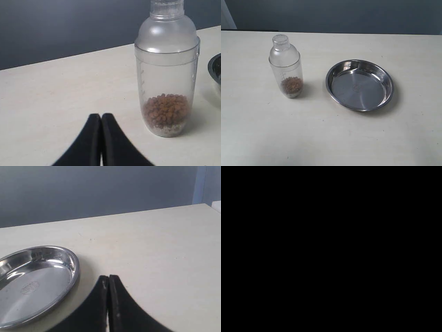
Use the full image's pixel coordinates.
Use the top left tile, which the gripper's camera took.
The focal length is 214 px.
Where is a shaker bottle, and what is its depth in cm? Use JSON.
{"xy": [167, 65], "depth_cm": 27.8}
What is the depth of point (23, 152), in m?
0.363
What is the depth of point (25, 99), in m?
0.502
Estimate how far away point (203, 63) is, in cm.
54.3
